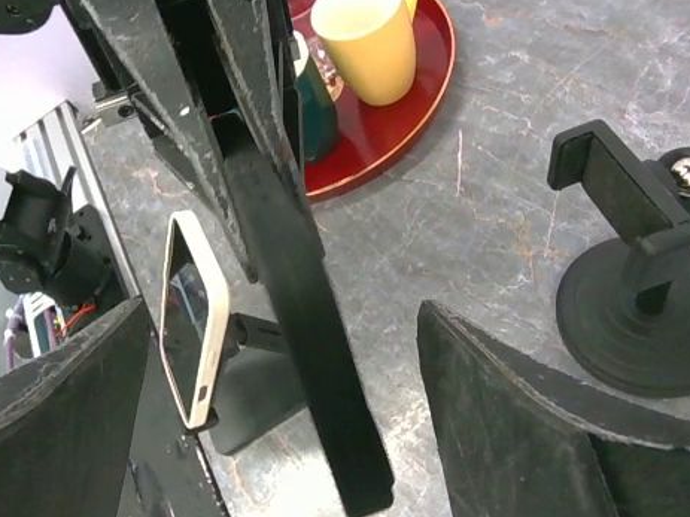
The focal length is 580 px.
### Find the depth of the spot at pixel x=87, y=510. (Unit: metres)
0.103

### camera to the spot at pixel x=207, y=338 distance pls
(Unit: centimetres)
31.9

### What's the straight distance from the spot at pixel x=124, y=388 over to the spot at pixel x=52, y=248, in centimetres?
41.2

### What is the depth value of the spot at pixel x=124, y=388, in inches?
5.0

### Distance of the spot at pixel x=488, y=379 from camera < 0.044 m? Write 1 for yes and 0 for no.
0

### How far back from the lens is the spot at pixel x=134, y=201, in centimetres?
62.2

